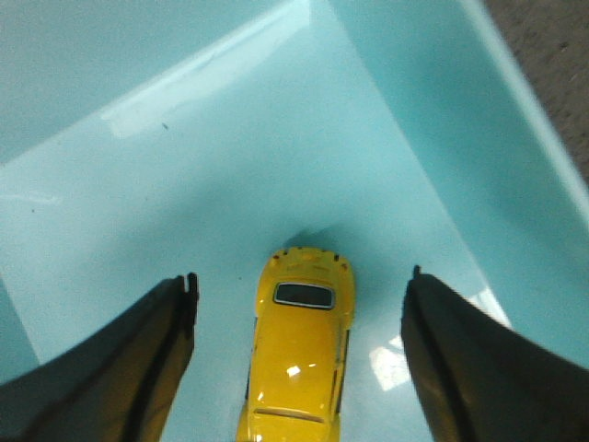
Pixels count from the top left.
Verify: the blue box located at <277, 138> has smaller depth from the camera than the yellow beetle located at <299, 350>. Answer yes or no.
no
Out of point <513, 337> and point <395, 296>, which is closer in?
point <513, 337>
how far apart the yellow beetle located at <299, 350> and the blue box located at <277, 138>
A rough figure will do.
11 centimeters
Say the depth of point <75, 173>. A rough figure will do.
24 centimeters
